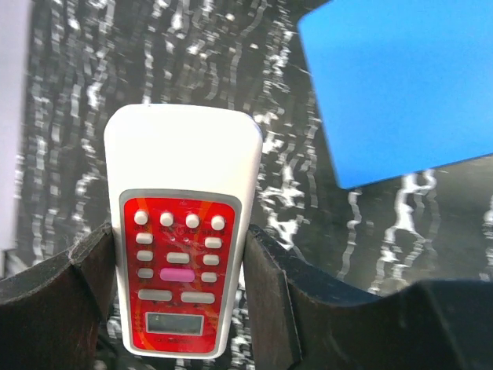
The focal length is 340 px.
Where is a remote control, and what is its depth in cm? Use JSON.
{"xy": [181, 148], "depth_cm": 11.2}
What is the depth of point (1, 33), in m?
0.656
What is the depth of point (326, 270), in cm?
30.2
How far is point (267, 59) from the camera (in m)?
0.335
